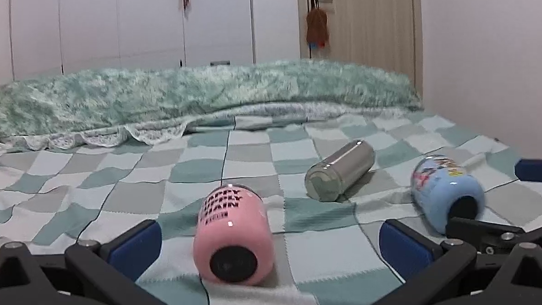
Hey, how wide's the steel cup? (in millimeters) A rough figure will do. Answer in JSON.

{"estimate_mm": 60}

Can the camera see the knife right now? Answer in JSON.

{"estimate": false}

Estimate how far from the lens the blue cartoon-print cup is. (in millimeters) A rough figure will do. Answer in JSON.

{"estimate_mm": 368}

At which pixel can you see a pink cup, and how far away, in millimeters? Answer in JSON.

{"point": [233, 242], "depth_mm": 303}

